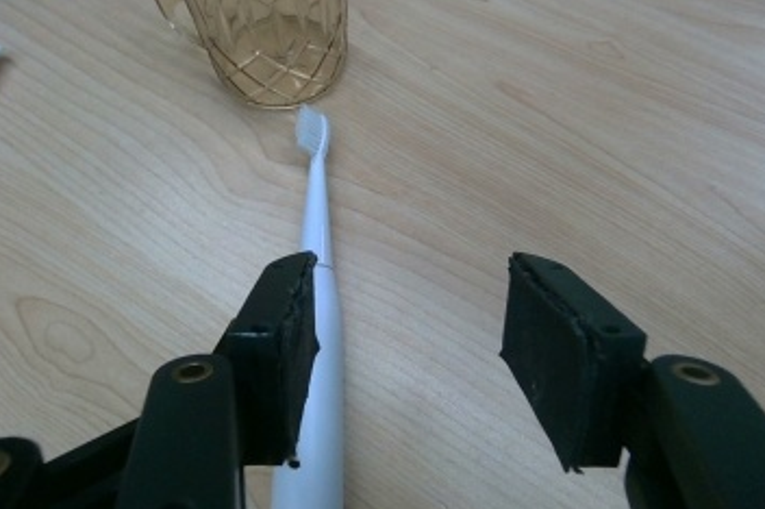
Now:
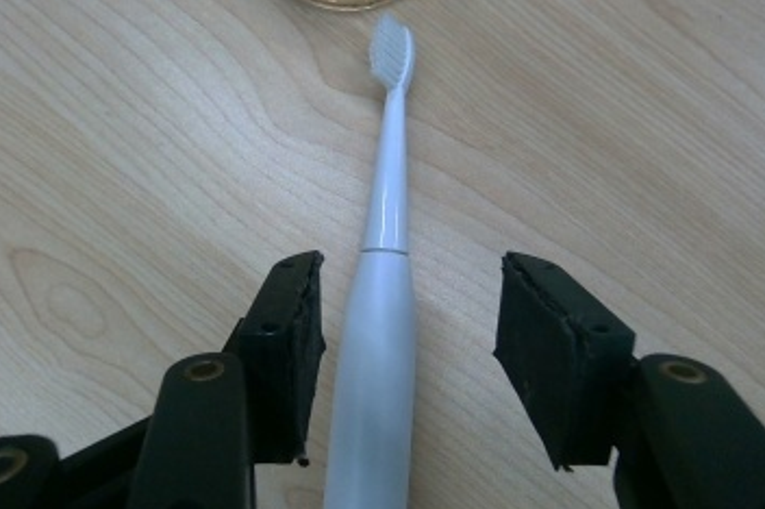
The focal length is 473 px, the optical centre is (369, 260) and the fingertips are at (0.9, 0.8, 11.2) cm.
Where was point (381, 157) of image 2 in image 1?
[308, 202]
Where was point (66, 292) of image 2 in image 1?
[60, 328]
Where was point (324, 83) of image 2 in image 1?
[267, 159]
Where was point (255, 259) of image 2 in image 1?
[217, 290]
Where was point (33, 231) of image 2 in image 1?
[36, 283]
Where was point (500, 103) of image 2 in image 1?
[399, 161]
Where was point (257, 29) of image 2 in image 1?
[216, 126]
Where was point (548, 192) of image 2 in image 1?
[441, 220]
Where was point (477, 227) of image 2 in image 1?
[387, 250]
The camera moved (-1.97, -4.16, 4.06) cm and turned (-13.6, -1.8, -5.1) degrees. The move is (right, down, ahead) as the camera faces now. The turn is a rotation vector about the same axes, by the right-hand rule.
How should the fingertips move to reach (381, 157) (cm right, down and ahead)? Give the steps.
Same point in image 1: (308, 202)
Lens distortion: small
Corrected for the turn = (308, 202) rotated by (13.6, 1.8, 5.1) degrees = (331, 78)
Disparity in y = 78 − 157 = -79 px
Pixels from centre = 78 − 260 = -182 px
Depth = (focal length × move down − pixels from centre × move ahead) ÷ disparity = (473 × (-4.16) − (-182) × 4.06) ÷ (-79) = (-1967.68 − (-738.92)) ÷ (-79) = -1228.76 ÷ (-79) = 15.6 cm
Right of the camera = (x − centre x) × depth ÷ focal length = (381 − 369) × 15.6 ÷ 473 = 0.4 cm
Down from the camera = (y − centre y) × depth ÷ focal length = (157 − 260) × 15.6 ÷ 473 = -3.4 cm
Offset = (right, down, depth) − fingertips = (0.4, -3.4, 15.6) − (0.9, 0.8, 11.2) = (-0.5, -4.2, 4.4) cm
Is that point where the fingertips would close? no
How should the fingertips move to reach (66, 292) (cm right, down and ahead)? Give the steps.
Same point in image 1: (60, 328)
Lens distortion: small
Corrected for the turn = (60, 328) rotated by (13.6, 1.8, 5.1) degrees = (81, 188)
Disparity in y = 188 − 292 = -104 px
Pixels from centre = 188 − 260 = -72 px
Depth = (focal length × move down − pixels from centre × move ahead) ÷ disparity = (473 × (-4.16) − (-72) × 4.06) ÷ (-104) = (-1967.68 − (-292.32)) ÷ (-104) = -1675.36 ÷ (-104) = 16.1 cm
Right of the camera = (x − centre x) × depth ÷ focal length = (66 − 369) × 16.1 ÷ 473 = -10.3 cm
Down from the camera = (y − centre y) × depth ÷ focal length = (292 − 260) × 16.1 ÷ 473 = 1.1 cm
Offset = (right, down, depth) − fingertips = (-10.3, 1.1, 16.1) − (0.9, 0.8, 11.2) = (-11.2, 0.3, 4.9) cm
Is that point where the fingertips would close? no
